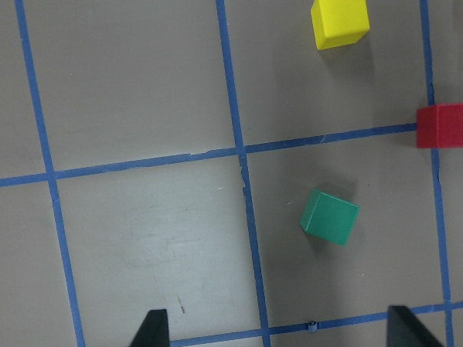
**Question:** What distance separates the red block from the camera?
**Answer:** around 39.6 centimeters

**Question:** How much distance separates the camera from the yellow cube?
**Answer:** around 38.6 centimeters

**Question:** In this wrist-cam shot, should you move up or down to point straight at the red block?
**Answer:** up

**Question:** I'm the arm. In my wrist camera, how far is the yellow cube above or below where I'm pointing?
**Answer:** up by 21.2 centimeters

